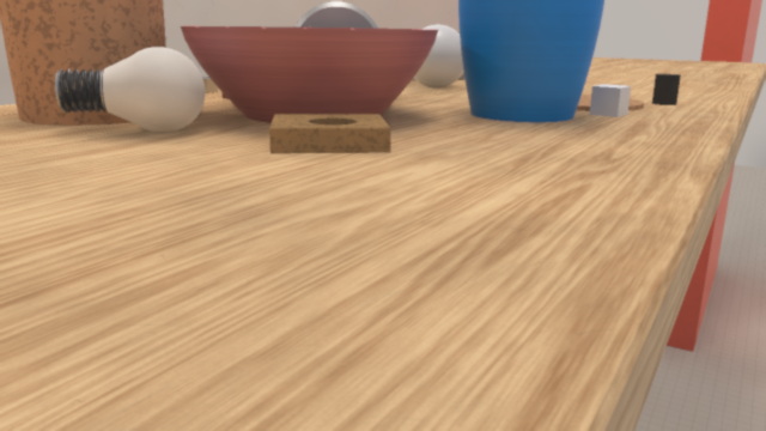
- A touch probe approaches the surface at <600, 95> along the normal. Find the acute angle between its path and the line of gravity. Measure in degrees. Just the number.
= 90
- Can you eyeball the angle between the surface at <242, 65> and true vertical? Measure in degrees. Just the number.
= 31
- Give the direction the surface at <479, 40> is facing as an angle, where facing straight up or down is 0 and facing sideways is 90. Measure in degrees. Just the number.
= 83
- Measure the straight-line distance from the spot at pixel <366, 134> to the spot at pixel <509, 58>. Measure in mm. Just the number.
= 156
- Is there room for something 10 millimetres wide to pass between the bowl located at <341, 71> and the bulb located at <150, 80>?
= Yes
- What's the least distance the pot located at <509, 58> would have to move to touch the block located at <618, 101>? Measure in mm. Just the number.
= 12
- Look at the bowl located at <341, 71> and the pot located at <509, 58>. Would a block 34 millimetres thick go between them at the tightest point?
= No
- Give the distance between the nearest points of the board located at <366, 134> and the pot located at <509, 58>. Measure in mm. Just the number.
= 109
